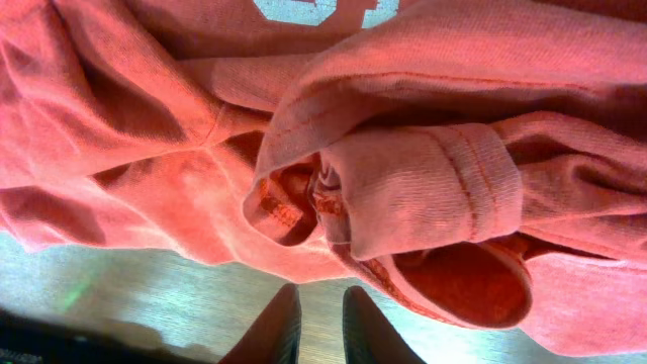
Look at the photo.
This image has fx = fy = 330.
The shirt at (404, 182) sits 3 inches from the camera.
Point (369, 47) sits 3 inches from the camera.
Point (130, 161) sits 6 inches from the camera.
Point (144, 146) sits 5 inches from the camera.
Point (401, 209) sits 3 inches from the camera.
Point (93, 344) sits 11 inches from the camera.
